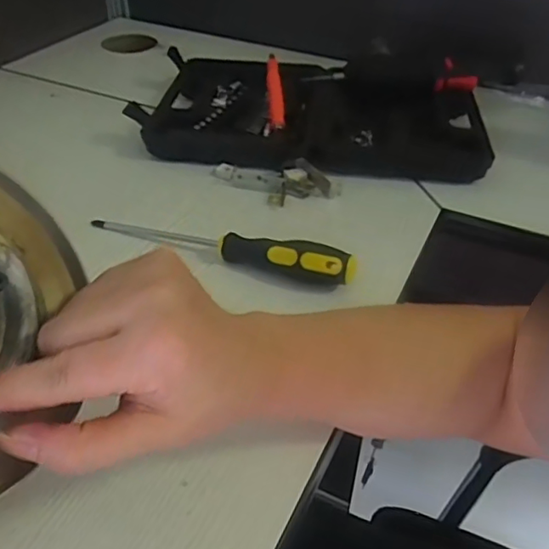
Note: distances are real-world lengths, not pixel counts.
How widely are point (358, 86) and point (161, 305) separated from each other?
1.621 feet

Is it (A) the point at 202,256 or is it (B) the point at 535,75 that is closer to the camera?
(A) the point at 202,256

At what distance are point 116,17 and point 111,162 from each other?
18.57 inches

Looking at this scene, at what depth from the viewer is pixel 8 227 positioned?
26.1 centimetres

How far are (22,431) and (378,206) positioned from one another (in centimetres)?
37.8

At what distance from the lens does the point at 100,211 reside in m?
0.484

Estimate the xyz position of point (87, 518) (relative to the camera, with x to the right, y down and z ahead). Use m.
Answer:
(-0.095, 0.124, 0.287)

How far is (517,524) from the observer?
2.598 ft

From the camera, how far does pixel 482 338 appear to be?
1.167 feet

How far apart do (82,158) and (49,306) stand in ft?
1.123

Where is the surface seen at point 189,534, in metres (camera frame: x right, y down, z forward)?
(-0.043, 0.130, 0.284)

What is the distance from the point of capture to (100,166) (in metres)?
0.556

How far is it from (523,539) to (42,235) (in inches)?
31.24

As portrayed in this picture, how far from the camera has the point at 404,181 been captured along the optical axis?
542 mm

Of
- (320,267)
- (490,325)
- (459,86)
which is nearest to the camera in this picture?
(490,325)

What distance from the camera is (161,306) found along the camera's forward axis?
21.2cm

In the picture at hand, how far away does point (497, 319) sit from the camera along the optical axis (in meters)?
0.374

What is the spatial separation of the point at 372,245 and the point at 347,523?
0.277 m

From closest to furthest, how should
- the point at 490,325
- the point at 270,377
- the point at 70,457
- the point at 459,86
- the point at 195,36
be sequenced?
the point at 70,457 → the point at 270,377 → the point at 490,325 → the point at 459,86 → the point at 195,36

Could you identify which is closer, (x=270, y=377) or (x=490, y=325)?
(x=270, y=377)

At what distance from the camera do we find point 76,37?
2.671ft

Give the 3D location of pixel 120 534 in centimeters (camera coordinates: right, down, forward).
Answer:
(-7.7, 13.0, 28.3)

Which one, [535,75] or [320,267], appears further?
[535,75]
